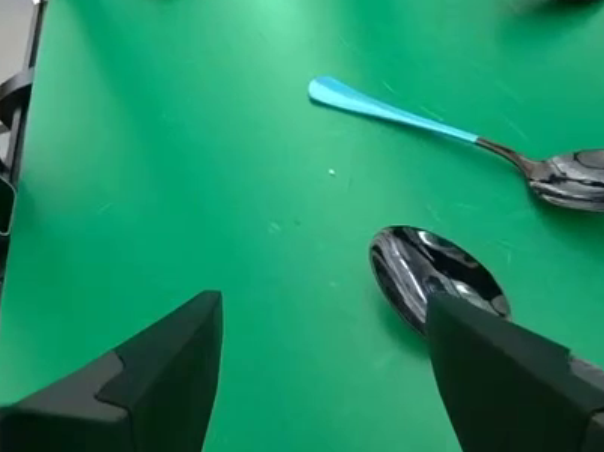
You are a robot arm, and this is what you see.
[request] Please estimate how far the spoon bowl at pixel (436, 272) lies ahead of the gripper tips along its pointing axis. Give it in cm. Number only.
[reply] 7.5
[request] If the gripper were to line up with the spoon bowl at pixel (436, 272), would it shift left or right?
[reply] right
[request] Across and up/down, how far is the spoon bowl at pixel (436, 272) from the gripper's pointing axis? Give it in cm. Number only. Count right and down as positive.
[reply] (5.0, 2.8)
